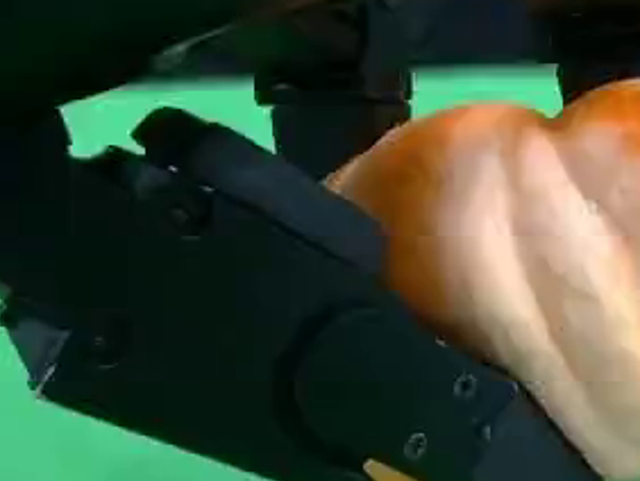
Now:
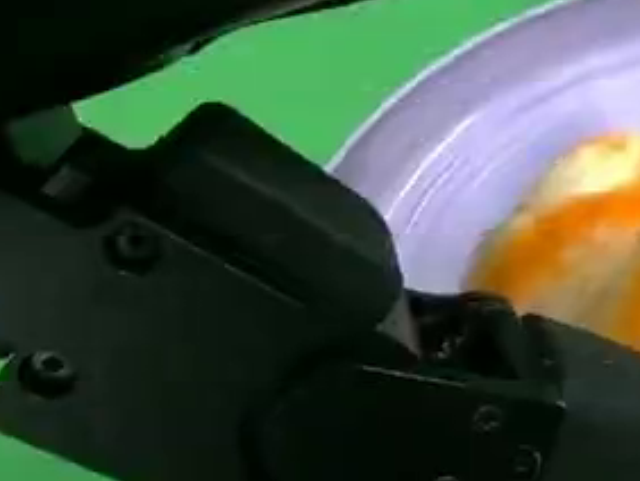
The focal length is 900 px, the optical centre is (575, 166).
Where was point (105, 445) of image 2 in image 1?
on the gripper
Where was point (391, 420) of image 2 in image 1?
on the gripper
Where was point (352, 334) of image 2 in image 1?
on the gripper
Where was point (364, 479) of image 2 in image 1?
on the gripper
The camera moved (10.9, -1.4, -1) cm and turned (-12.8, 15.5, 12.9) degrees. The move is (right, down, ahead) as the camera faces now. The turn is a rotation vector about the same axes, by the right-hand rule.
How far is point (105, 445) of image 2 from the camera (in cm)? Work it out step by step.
Match in image 1: it moves with the camera, so can't triangulate
Depth by eye ≈ 8.2 cm
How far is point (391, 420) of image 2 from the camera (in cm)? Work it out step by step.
Match in image 1: it moves with the camera, so can't triangulate
Depth by eye ≈ 8.9 cm
